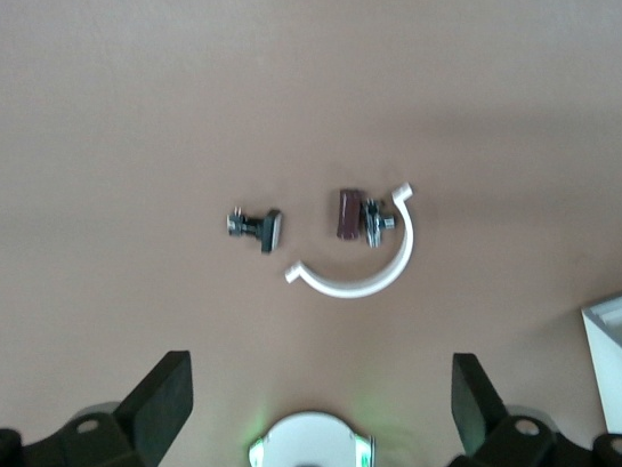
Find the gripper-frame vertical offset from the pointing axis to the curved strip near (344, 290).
0.081 m down

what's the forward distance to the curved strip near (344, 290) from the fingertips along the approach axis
0.417 m

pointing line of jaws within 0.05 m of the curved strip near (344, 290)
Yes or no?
no

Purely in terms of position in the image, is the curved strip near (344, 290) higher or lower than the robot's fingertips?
higher

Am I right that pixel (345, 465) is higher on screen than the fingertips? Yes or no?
no

